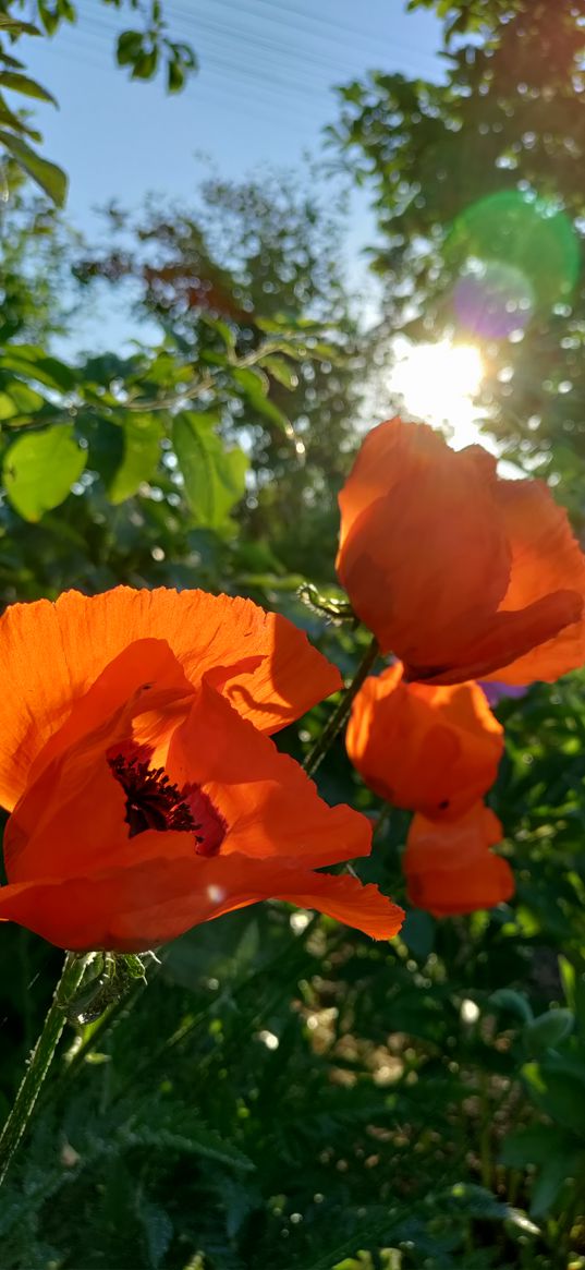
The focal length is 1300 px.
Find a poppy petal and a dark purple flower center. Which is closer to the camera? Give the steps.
Poppy petal: at (421, 544), depth ~ 41.0 cm
Dark purple flower center: at (167, 805), depth ~ 34.7 cm
Comparison: 34.7 < 41.0
Closer: dark purple flower center
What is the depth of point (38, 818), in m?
0.305
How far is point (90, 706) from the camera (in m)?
0.312
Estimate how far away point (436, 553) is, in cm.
40.6
